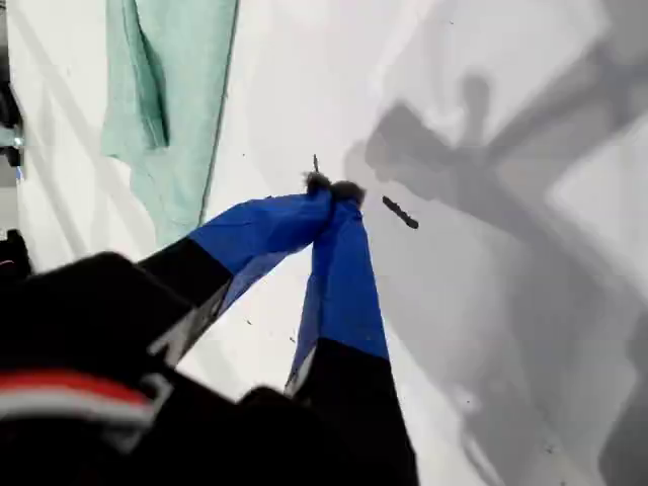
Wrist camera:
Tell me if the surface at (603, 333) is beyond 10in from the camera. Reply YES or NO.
NO
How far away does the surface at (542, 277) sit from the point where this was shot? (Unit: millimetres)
137mm
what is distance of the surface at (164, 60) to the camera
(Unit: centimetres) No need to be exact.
25cm
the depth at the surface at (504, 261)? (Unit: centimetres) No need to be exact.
14cm
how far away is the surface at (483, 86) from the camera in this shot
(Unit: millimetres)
137mm
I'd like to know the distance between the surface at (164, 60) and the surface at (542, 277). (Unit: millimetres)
203mm
